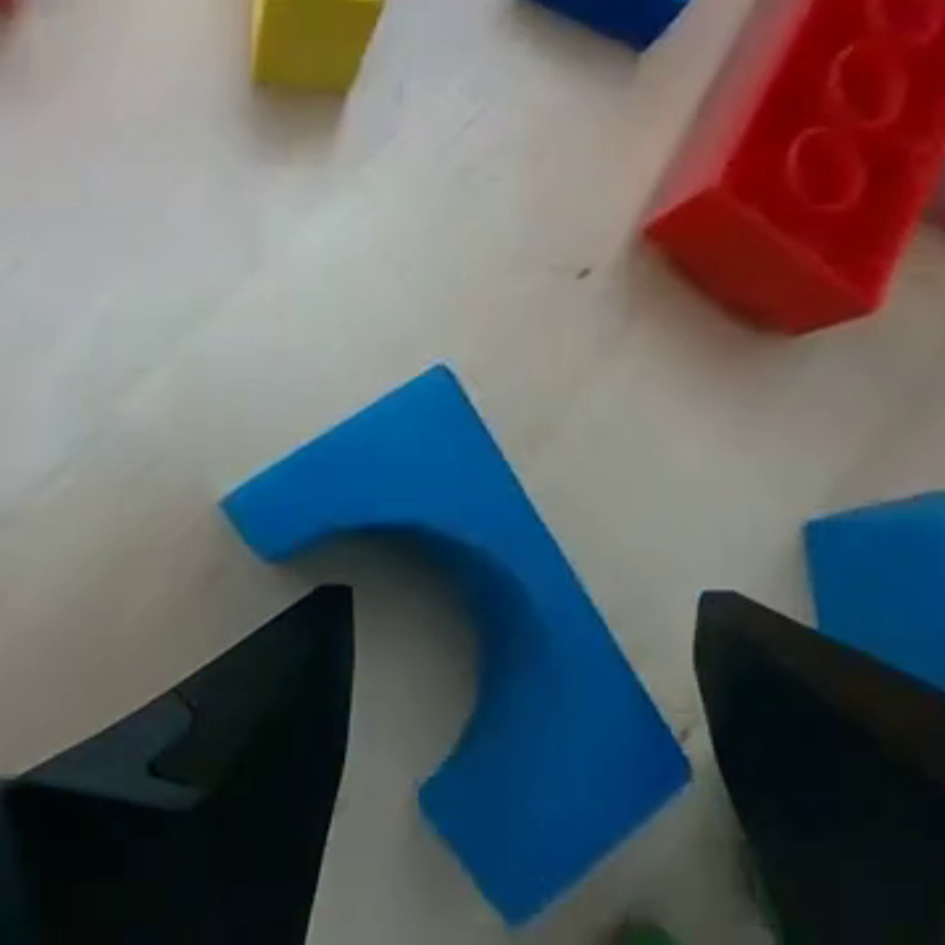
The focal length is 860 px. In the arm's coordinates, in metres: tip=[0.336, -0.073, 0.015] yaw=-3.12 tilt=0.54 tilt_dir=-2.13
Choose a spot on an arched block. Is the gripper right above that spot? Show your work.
Arched block: at (556, 688)
Spot straight below the gripper: (463, 620)
Error right in the image ≈ 0.007 m
Error up in the image ≈ -0.008 m
Image right, in the arm's axes = (cos(yaw), sin(yaw)) = (cos(-3.12), sin(-3.12)) = (-1.000, -0.022)
Image up, in the arm's axes = (-sin(yaw), cos(yaw)) = (0.022, -1.000)
Move = error right · image right + error up · image up = 0.007 · (-1.000, -0.022) + (-0.008) · (0.022, -1.000) = (-0.007, 0.008) m
New position = tip + move = (0.336, -0.073) + (-0.007, 0.008) = (0.329, -0.065) m
Distance to move = √((-0.007)² + 0.008²) = 0.011 m
Lined up (within 0.02 m)? 0.011 < 0.02, so yes
